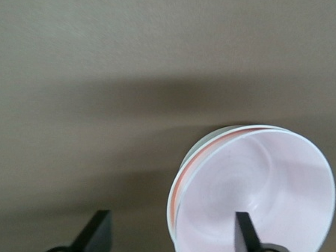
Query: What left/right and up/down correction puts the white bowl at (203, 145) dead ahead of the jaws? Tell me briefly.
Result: Just 1.9 cm to the right and 3.6 cm up.
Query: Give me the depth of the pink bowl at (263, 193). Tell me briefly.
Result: Somewhere near 24.2 cm.
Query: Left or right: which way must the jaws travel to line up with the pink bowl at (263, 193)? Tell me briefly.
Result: Looks like right.
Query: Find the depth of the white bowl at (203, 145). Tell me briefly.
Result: 20.2 cm, roughly.
